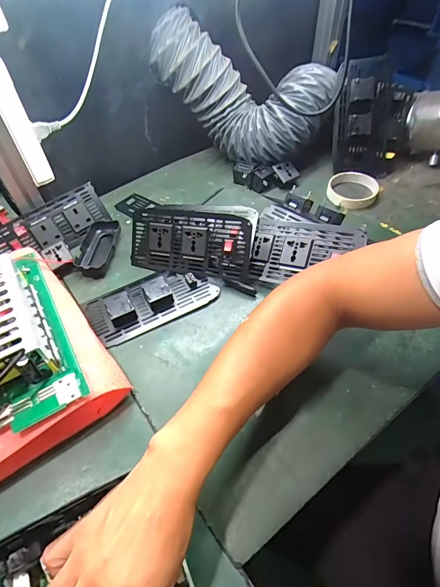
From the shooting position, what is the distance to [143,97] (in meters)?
0.61

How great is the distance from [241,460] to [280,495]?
48 millimetres

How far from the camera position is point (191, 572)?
0.31 metres

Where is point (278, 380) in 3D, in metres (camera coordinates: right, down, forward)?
(0.052, 0.079, 0.317)

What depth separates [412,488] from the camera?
1.607ft

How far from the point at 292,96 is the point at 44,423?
606 millimetres

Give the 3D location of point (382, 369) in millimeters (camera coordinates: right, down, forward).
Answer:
(192, 90, 422)

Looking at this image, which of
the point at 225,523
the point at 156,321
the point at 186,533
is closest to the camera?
the point at 186,533

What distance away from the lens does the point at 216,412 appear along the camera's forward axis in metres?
0.29

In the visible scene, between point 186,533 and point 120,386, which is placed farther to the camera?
point 120,386

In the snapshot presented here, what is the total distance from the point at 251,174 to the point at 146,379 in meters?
0.41

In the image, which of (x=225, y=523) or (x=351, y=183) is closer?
(x=225, y=523)

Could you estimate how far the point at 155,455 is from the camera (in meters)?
0.27

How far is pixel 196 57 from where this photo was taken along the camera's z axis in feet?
1.86

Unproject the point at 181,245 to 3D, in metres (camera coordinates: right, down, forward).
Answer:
(-0.057, -0.071, 0.507)

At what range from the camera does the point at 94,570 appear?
231 mm

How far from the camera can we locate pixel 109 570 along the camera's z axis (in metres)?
0.23

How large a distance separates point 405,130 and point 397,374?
464mm

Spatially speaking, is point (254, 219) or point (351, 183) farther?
point (351, 183)

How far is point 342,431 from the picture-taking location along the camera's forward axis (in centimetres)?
38.0

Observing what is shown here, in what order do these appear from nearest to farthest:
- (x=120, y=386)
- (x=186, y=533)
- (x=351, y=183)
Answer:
(x=186, y=533), (x=120, y=386), (x=351, y=183)

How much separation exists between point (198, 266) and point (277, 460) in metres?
0.27

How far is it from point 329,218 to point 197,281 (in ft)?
0.72
